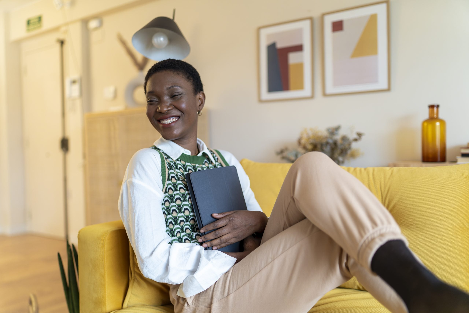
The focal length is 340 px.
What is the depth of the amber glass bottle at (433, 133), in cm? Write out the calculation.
Endpoints: (433, 104), (433, 162)
Actual size ≈ 32.9 cm
Size in the image = 162 - 104 = 58 px
Distance from the camera = focal length · actual size / size in the image = 340 · 32.9 / 58 = 192.9 cm
